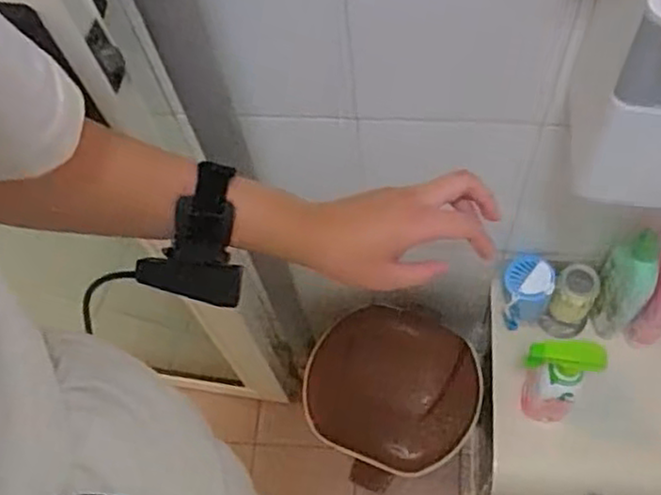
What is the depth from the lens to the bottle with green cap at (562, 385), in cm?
93.1
